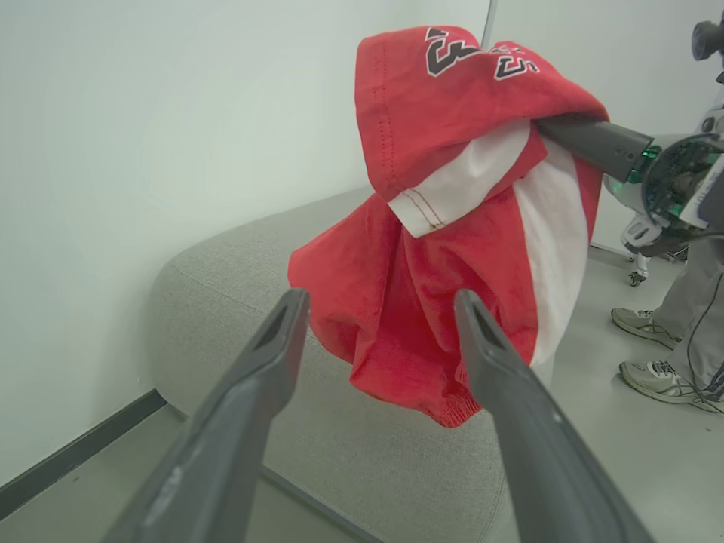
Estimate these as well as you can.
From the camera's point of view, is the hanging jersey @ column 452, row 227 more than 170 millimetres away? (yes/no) yes
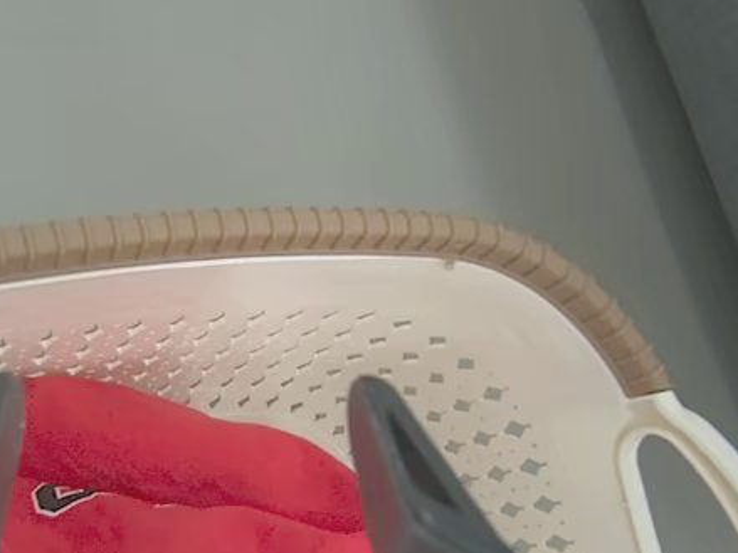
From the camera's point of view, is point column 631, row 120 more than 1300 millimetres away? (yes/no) no
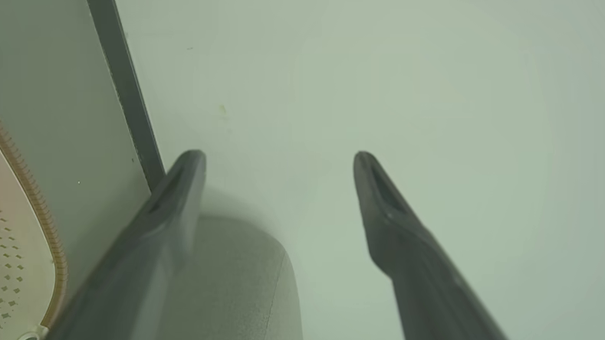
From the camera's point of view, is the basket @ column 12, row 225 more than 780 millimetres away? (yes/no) no
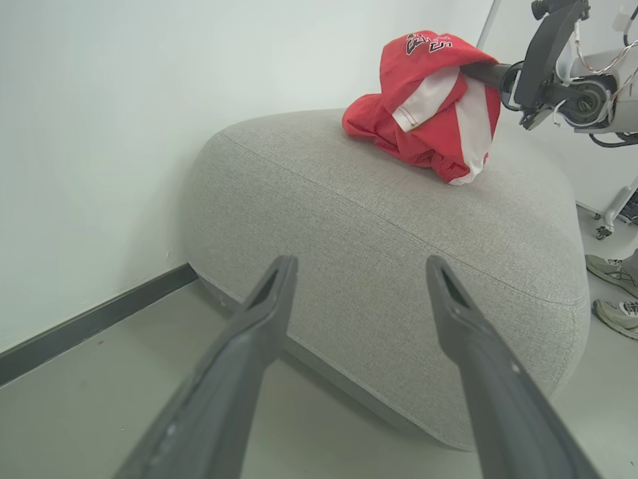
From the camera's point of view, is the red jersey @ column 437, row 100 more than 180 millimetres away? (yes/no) yes
